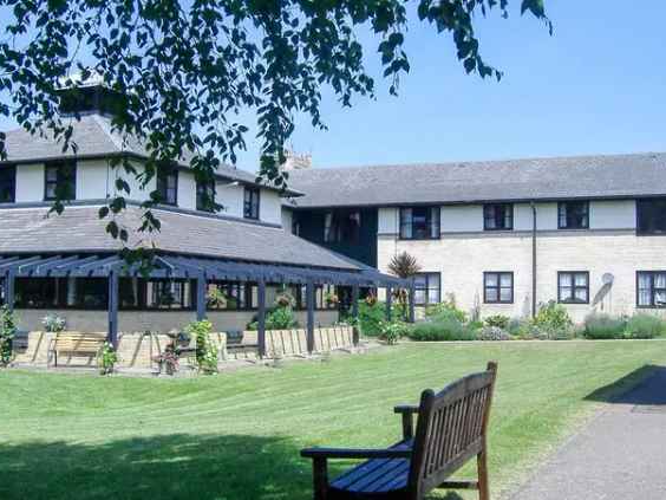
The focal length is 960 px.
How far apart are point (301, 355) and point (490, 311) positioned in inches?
568

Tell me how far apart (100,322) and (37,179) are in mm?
5368

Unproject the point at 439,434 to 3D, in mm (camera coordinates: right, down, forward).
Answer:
(642, 1106, 5779)

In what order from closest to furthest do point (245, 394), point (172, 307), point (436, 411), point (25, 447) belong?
point (436, 411) < point (25, 447) < point (245, 394) < point (172, 307)

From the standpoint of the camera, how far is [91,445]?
1118 centimetres

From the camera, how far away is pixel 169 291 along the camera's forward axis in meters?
28.5

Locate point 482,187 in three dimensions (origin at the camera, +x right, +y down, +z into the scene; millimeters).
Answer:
(6515, -2730, 41998)

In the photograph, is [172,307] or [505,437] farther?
[172,307]

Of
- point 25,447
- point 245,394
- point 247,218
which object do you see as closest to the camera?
point 25,447

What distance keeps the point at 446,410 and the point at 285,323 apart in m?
26.4

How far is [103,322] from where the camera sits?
2740cm

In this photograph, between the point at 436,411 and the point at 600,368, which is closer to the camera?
the point at 436,411

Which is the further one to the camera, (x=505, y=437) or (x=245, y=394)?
(x=245, y=394)

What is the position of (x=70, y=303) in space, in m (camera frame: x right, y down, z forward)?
(-7.72, 1.56, 28.13)

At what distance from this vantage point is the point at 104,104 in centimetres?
871

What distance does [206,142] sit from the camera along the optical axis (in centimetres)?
892

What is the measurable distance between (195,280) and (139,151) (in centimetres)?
428

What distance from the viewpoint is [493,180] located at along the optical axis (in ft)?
140

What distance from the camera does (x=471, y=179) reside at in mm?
43307

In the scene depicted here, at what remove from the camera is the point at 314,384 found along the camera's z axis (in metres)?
20.5

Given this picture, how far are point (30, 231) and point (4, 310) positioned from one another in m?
4.43

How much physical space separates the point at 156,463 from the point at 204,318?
17.7 m

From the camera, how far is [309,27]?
8.15 m
